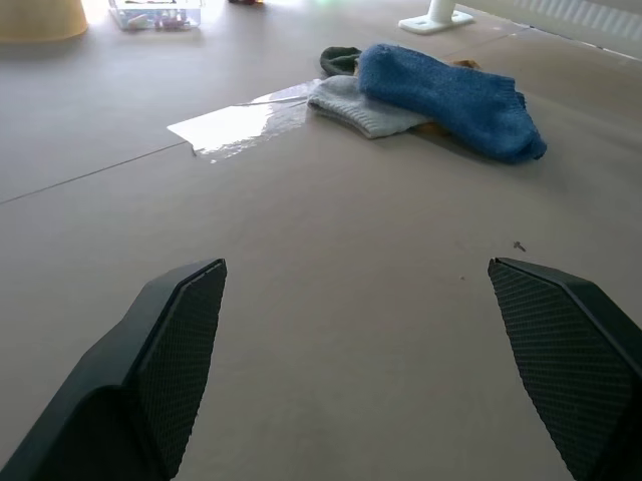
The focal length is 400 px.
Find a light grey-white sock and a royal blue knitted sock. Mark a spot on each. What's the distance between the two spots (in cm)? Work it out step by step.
Light grey-white sock: at (335, 99), depth ≈ 33.0 cm
Royal blue knitted sock: at (477, 104), depth ≈ 31.5 cm
Offset in the image plane ≈ 11.4 cm
Depth offset = 33.0 - 31.5 = 1.5 cm
Straight-line distance = √(offset in the image plane² + depth offset²) = √(11.4² + 1.5²) = 11.5 cm
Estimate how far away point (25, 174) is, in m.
0.218
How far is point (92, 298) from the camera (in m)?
0.164
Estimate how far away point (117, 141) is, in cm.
25.5
